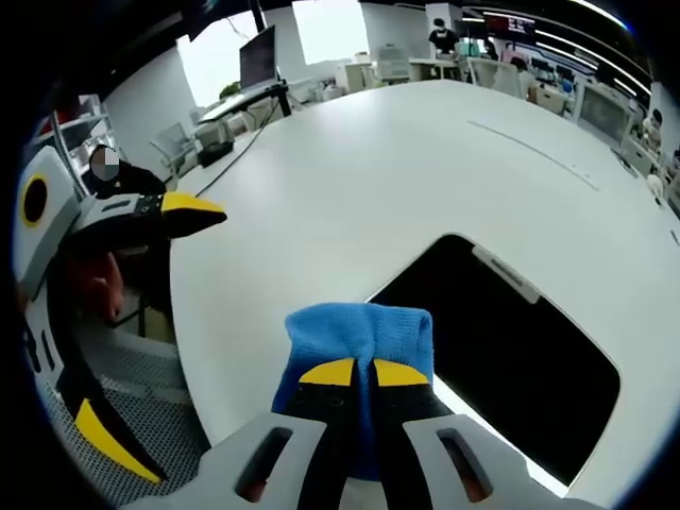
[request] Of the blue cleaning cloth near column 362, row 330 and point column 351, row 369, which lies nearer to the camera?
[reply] point column 351, row 369
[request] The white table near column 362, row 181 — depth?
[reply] 260 millimetres
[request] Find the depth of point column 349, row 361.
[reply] 100 millimetres
